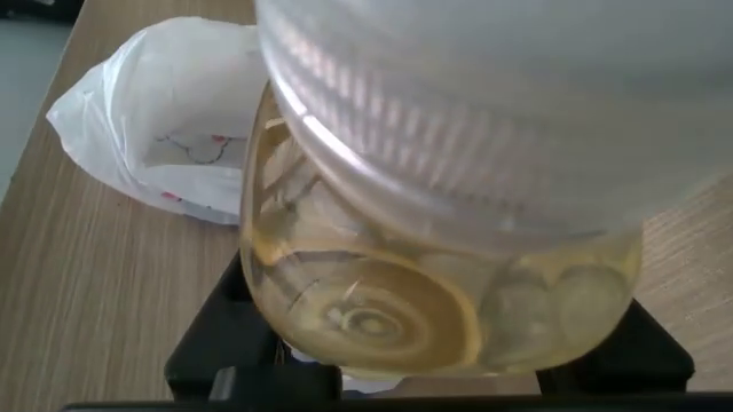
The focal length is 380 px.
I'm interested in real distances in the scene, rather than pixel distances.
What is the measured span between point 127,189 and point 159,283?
8.9cm

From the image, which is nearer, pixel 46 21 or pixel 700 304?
pixel 700 304

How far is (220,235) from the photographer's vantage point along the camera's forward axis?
0.299 metres

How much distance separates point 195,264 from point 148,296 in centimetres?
3.7

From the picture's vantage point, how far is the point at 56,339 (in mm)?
222

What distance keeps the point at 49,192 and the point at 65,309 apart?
98 millimetres

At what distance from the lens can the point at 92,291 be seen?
245mm

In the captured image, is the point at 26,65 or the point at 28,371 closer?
the point at 28,371

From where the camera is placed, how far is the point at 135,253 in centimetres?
26.9

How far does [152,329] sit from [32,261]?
0.301 ft

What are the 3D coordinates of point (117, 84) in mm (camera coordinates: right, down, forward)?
(-183, -89, 275)

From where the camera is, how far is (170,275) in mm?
268

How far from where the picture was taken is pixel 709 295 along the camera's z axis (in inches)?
9.46

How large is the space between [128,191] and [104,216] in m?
0.027

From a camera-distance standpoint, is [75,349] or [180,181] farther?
[180,181]

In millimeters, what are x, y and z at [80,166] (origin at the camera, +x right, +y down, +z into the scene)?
(-228, -30, 298)

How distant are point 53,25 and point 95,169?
1642 millimetres

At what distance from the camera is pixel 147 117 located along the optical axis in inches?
10.93

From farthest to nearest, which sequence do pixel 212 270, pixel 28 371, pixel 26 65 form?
pixel 26 65 → pixel 212 270 → pixel 28 371

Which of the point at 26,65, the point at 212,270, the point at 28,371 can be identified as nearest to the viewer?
the point at 28,371

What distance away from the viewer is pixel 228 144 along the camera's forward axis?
338mm

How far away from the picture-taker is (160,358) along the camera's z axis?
23.3 centimetres

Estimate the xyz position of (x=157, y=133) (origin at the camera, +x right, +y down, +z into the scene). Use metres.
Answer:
(-0.160, -0.055, 0.288)
